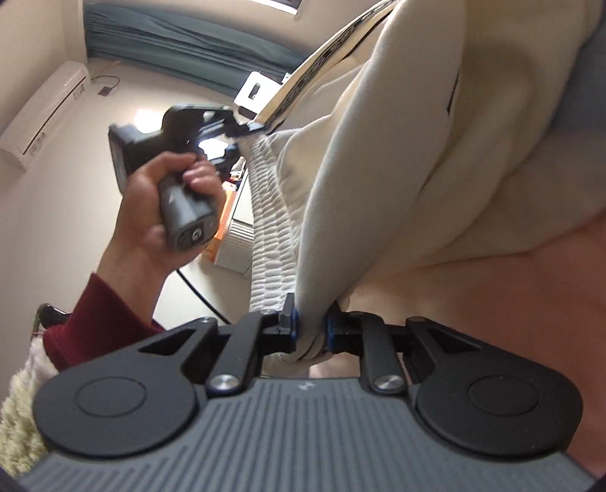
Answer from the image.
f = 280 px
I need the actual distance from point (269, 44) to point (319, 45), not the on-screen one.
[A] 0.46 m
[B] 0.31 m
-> B
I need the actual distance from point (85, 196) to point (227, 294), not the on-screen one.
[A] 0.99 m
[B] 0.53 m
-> A
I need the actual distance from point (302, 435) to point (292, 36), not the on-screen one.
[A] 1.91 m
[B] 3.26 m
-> A
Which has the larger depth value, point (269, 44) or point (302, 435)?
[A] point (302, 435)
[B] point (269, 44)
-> B
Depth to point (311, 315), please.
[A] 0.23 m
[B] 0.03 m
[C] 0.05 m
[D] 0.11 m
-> D
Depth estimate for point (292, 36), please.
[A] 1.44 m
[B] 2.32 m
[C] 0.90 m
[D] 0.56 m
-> A
